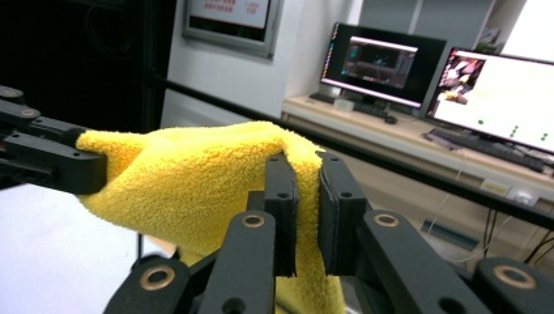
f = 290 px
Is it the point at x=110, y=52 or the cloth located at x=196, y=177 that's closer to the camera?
the cloth located at x=196, y=177
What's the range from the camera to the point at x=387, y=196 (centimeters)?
around 135.2 cm
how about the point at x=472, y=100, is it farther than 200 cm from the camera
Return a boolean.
false
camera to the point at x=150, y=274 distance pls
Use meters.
around 0.055 m
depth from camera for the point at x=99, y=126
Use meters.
around 1.585 m
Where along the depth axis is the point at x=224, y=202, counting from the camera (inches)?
around 4.9 in
